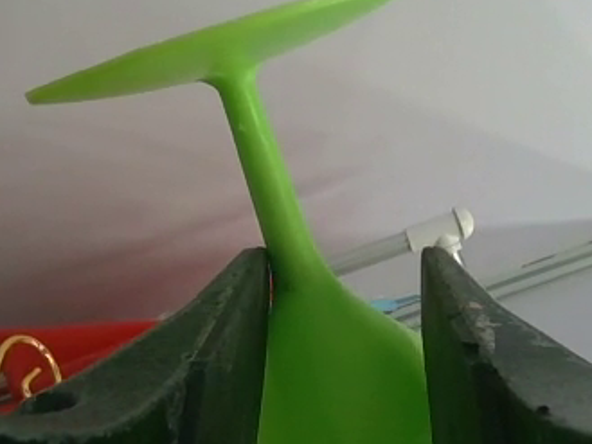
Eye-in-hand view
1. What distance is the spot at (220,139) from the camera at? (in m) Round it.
Approximately 0.62 meters.
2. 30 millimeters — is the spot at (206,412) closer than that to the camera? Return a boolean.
False
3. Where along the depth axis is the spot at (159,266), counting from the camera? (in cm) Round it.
Approximately 76 centimeters.
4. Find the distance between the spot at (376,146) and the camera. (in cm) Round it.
Approximately 68 centimeters.
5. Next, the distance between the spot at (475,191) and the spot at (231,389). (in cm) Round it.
Approximately 73 centimeters.
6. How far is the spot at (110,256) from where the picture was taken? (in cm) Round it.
Approximately 72 centimeters.
